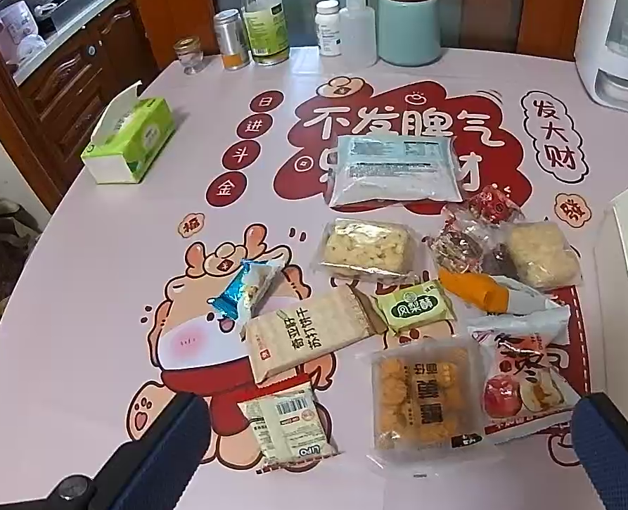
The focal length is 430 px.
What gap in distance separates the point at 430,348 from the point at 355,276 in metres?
0.121

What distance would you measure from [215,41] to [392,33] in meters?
0.380

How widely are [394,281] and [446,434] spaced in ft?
0.559

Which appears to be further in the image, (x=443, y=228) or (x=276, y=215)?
(x=276, y=215)

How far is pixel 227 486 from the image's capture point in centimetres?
33.5

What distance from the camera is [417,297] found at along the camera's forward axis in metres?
0.398

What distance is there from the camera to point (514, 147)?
1.736 ft

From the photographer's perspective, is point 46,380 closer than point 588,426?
No

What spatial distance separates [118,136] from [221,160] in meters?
0.162

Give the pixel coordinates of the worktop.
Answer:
(108, 333)

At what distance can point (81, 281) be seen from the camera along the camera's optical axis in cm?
50.8

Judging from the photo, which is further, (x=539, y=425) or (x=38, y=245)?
(x=38, y=245)

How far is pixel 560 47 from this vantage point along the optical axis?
663 mm

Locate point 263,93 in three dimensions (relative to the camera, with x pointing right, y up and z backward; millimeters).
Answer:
(-92, 271, -692)

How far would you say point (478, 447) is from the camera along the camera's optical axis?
28.5cm

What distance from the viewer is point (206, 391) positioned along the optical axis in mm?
393

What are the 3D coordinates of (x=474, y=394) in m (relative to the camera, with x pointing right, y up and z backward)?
(0.126, -0.112, -0.315)

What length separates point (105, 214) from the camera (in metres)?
0.576
